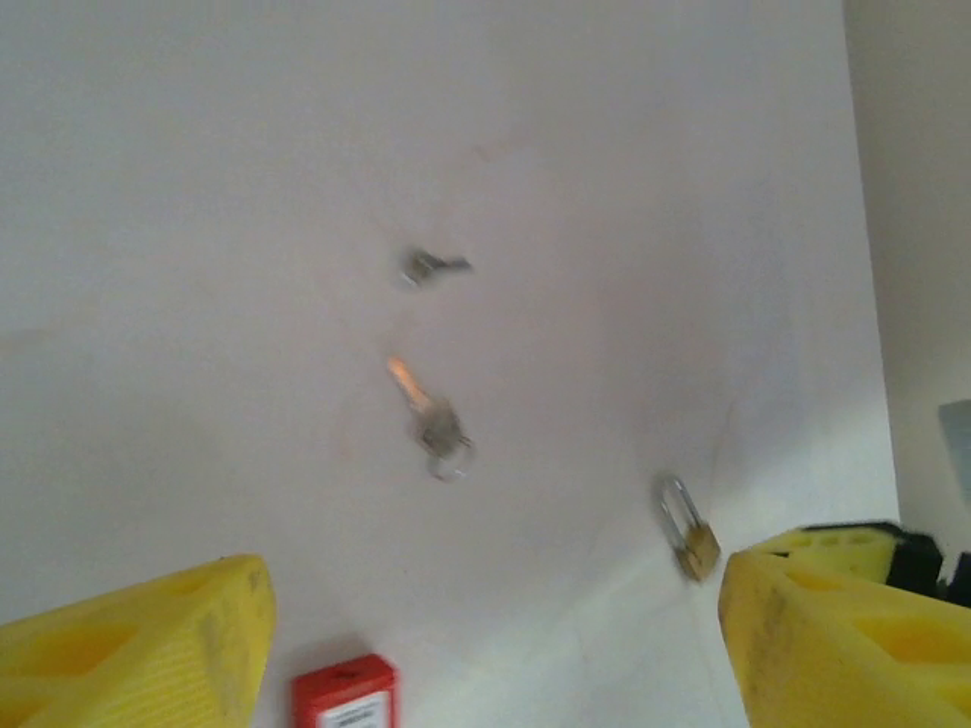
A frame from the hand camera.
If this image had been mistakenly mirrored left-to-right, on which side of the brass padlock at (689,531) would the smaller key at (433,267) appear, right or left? right
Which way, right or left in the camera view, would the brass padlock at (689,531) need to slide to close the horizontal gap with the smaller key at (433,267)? left
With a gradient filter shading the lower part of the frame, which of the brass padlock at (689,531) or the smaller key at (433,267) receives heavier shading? the brass padlock
